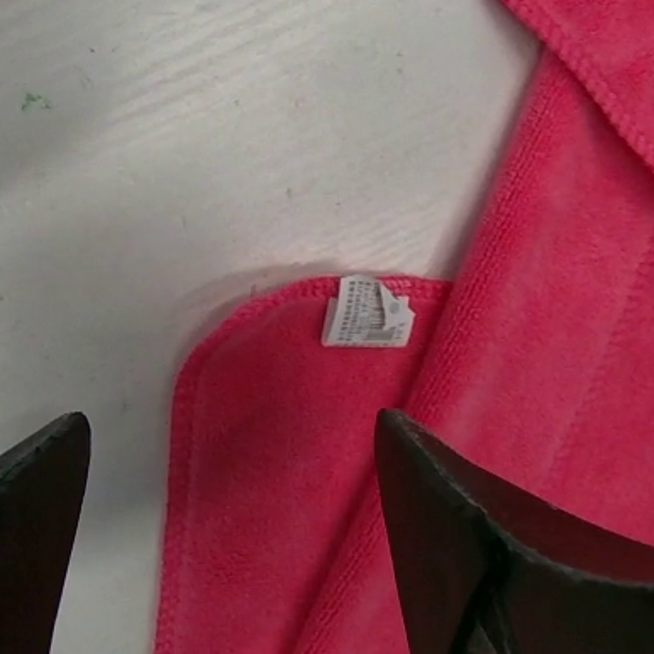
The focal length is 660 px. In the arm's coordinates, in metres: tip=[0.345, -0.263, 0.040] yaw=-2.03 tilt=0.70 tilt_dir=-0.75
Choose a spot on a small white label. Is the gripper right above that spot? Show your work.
Small white label: at (366, 315)
Going straight down, the gripper lands at: (214, 389)
Error right in the image ≈ 0.040 m
Error up in the image ≈ 0.019 m
Image right, in the arm's axes = (cos(yaw), sin(yaw)) = (cos(-2.03), sin(-2.03)) = (-0.443, -0.896)
Image up, in the arm's axes = (-sin(yaw), cos(yaw)) = (0.896, -0.443)
Move = error right * image right + error up * image up = 0.040 * (-0.443, -0.896) + 0.019 * (0.896, -0.443) = (-0.001, -0.044) m
Target = tip + move = (0.345, -0.263) + (-0.001, -0.044) = (0.344, -0.307) m
Distance to move = sqrt((-0.001)^2 + (-0.044)^2) = 0.044 m
Lined up (within 0.02 m)? 0.044 >= 0.02, so no
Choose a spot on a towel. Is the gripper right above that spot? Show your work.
Towel: at (607, 358)
Going straight down, the gripper lands at: (214, 389)
Error right in the image ≈ 0.119 m
Error up in the image ≈ 0.003 m
Image right, in the arm's axes = (cos(yaw), sin(yaw)) = (cos(-2.03), sin(-2.03)) = (-0.443, -0.896)
Image up, in the arm's axes = (-sin(yaw), cos(yaw)) = (0.896, -0.443)
Move = error right * image right + error up * image up = 0.119 * (-0.443, -0.896) + 0.003 * (0.896, -0.443) = (-0.050, -0.108) m
Target = tip + move = (0.345, -0.263) + (-0.050, -0.108) = (0.295, -0.371) m
Distance to move = sqrt((-0.050)^2 + (-0.108)^2) = 0.119 m
Lined up (within 0.02 m)? 0.119 >= 0.02, so no
